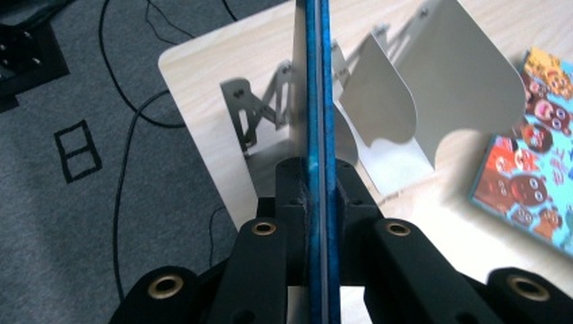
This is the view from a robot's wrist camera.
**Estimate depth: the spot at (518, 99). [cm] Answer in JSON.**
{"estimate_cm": 24.8}

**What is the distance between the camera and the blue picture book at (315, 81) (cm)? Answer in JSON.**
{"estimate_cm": 9.3}

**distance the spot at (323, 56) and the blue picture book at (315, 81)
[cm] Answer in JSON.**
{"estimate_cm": 1.0}

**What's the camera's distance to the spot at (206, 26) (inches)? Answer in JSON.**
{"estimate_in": 47.1}

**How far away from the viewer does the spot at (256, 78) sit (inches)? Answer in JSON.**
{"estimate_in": 16.6}

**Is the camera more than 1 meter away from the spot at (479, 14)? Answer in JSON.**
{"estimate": false}

